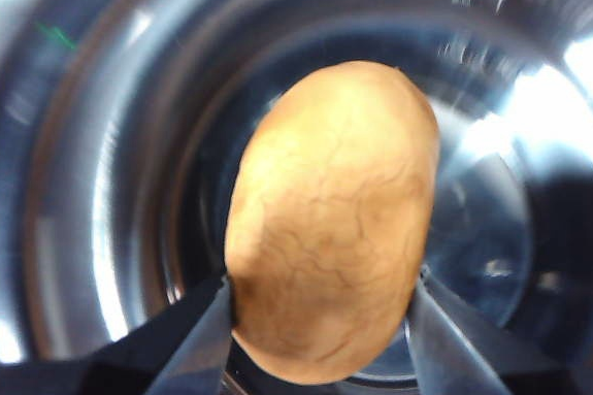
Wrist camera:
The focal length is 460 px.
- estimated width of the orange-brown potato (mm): 50
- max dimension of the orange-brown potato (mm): 83
